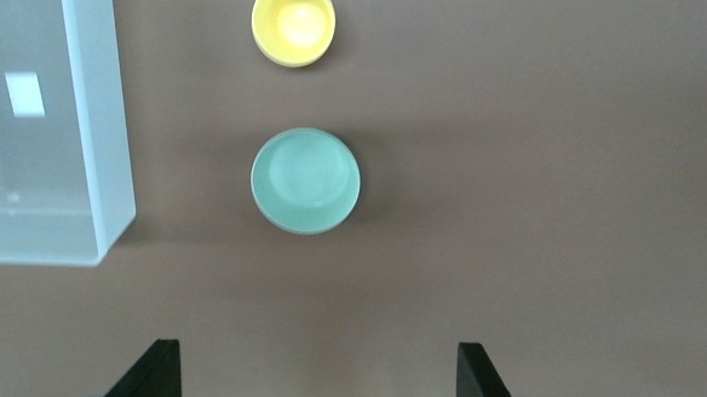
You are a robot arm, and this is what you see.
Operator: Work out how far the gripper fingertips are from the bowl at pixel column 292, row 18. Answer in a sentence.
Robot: The straight-line distance between the gripper tips and the bowl at pixel column 292, row 18 is 40.4 centimeters.
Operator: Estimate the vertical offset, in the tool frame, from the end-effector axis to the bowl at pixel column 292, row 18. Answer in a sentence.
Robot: The TCP, moving up or down in the gripper frame to center on the bowl at pixel column 292, row 18, needs to go 19.5 centimeters up.
